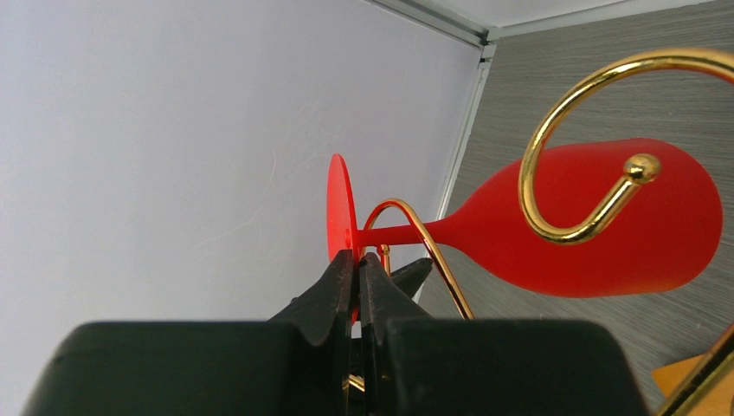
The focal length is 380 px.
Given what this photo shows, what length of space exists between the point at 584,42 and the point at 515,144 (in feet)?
0.49

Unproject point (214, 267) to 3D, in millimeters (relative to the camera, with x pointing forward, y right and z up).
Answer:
(633, -251, -93)

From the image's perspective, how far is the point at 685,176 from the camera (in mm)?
168

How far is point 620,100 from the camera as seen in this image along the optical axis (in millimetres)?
418

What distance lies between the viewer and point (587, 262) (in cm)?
16.8

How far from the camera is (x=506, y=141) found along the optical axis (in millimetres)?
561

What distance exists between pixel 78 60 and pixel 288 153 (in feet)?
0.99

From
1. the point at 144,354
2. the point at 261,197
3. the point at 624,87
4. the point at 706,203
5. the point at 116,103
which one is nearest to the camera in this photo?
the point at 144,354

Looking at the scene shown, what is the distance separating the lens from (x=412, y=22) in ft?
2.07

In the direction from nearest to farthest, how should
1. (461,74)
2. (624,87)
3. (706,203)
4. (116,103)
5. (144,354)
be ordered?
(144,354) → (706,203) → (624,87) → (116,103) → (461,74)

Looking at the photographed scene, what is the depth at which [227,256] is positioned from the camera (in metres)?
0.64

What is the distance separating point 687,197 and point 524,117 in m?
0.40

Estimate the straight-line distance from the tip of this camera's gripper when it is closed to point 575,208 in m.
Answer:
0.10

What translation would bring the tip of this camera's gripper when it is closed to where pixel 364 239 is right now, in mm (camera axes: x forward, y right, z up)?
(7, 4, 7)

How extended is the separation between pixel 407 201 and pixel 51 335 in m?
0.63

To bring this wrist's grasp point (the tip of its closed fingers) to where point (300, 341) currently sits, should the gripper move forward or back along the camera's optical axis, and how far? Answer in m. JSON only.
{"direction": "back", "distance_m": 0.111}

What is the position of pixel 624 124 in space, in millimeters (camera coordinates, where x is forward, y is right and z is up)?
(409, 289, 97)

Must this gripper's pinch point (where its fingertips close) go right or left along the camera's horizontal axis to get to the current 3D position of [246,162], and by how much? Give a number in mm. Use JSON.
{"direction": "left", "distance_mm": 184}

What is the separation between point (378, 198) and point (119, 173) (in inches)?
16.58

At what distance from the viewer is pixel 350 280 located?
0.11 meters

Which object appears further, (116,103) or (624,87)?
(116,103)

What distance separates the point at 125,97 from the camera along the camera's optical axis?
1.681 feet

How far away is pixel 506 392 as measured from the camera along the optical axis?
0.03m

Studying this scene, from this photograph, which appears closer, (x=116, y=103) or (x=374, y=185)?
(x=116, y=103)

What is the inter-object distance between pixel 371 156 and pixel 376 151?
0.01 meters

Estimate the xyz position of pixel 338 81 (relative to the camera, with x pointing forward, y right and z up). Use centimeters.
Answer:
(61.5, -4.0, 21.6)

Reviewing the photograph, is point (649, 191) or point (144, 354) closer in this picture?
point (144, 354)
